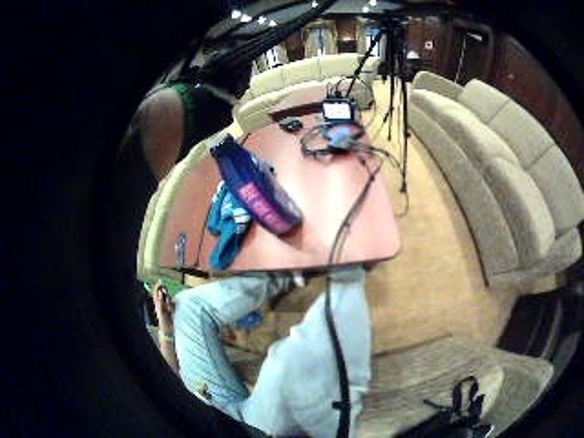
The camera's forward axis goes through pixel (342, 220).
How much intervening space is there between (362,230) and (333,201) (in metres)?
0.094

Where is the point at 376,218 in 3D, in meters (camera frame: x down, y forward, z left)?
(-0.006, 0.304, -0.071)

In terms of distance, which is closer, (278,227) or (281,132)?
(278,227)

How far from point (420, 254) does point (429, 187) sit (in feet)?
1.631

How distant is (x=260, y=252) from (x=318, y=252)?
135mm

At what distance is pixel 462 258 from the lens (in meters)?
0.717

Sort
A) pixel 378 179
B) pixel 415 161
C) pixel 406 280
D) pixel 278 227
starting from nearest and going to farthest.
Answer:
pixel 278 227, pixel 378 179, pixel 406 280, pixel 415 161

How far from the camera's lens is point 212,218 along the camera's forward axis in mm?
329

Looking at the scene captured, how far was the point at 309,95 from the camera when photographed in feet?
2.334

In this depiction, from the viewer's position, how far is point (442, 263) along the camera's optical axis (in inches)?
28.55

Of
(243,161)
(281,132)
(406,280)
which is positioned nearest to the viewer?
(243,161)

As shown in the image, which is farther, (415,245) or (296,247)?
(415,245)

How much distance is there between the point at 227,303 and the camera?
12.45 inches

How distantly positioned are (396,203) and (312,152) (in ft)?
2.256

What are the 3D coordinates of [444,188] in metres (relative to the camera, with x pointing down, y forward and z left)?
(-0.235, 0.918, -0.748)

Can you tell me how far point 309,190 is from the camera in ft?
1.153

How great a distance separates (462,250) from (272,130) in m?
1.234

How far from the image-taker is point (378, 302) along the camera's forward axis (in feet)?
2.264

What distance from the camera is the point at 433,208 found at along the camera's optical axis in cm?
86.5

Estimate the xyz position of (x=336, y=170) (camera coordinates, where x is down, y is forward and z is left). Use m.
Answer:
(-0.130, 0.372, 0.015)

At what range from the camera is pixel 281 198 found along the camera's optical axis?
23.8 cm

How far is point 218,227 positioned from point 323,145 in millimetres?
408

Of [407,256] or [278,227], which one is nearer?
[278,227]
